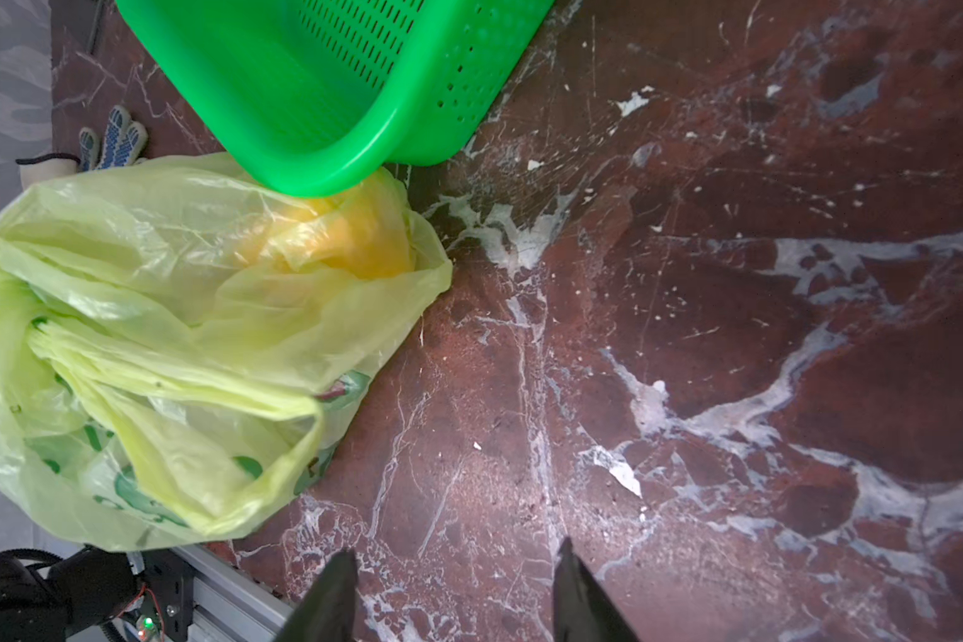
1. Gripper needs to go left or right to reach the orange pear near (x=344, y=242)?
Left.
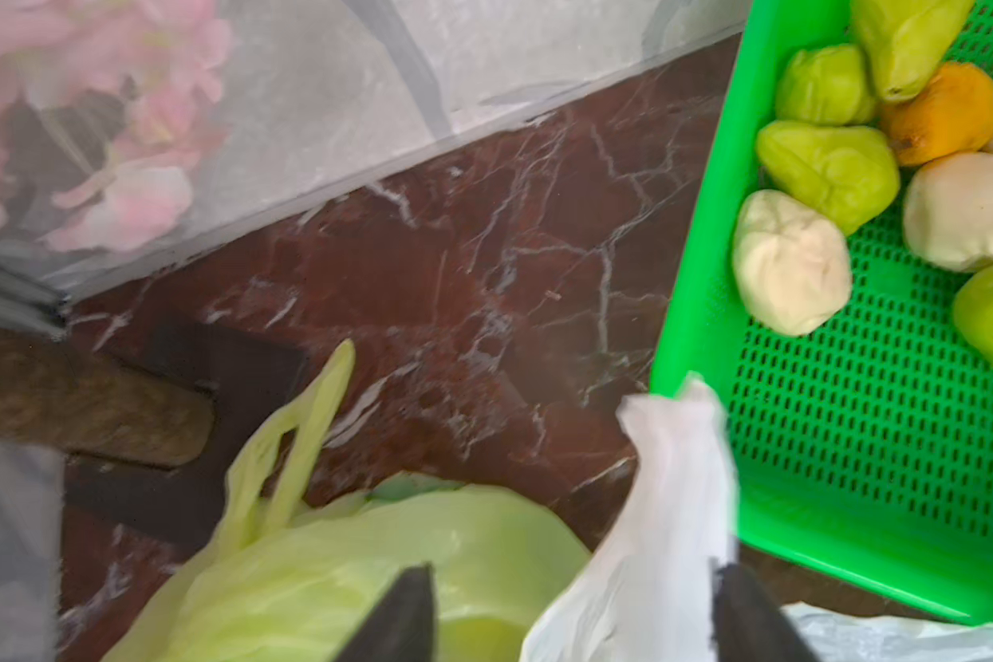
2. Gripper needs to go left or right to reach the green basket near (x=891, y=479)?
Right.
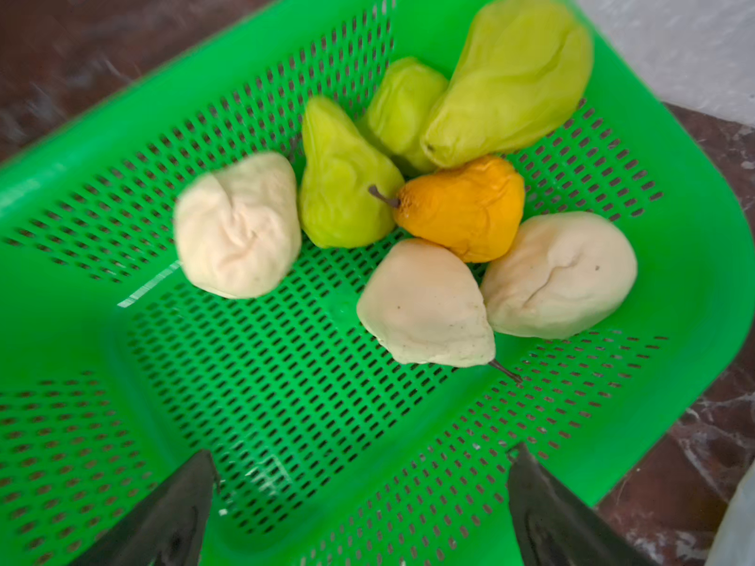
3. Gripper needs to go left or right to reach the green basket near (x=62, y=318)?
Left.
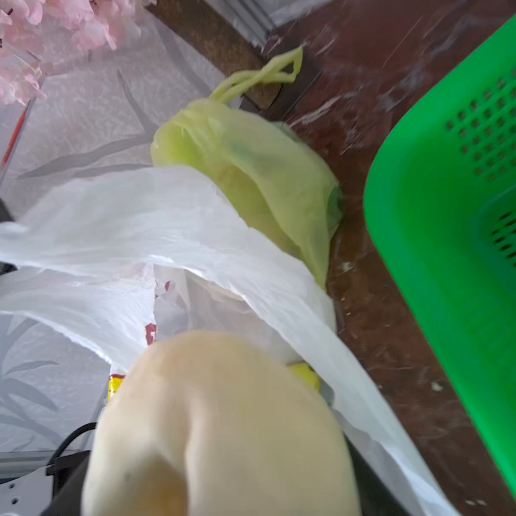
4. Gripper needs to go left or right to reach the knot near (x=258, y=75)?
Right.
